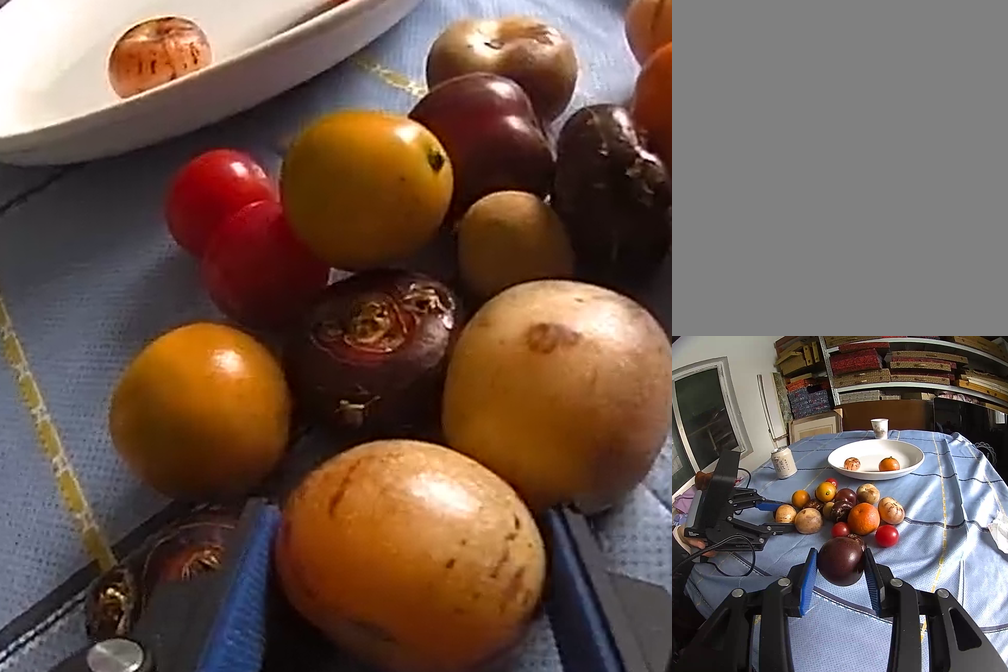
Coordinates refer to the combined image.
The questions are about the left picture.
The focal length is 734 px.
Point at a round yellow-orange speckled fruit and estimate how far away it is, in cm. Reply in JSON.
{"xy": [411, 560], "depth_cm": 9.8}
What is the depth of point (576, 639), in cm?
9.3
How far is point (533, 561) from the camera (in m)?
0.10
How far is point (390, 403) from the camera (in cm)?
14.6
